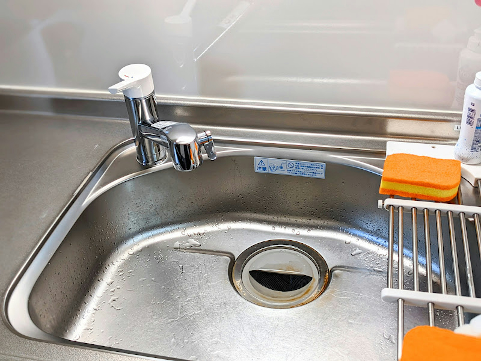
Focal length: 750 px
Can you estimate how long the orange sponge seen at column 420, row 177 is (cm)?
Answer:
It measures roughly 11.7 cm.
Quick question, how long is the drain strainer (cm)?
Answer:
Probably 16.1 cm.
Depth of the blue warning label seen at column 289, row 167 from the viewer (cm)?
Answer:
Looks like 128.3 cm.
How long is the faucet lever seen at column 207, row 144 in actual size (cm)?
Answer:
4.8 cm or so.
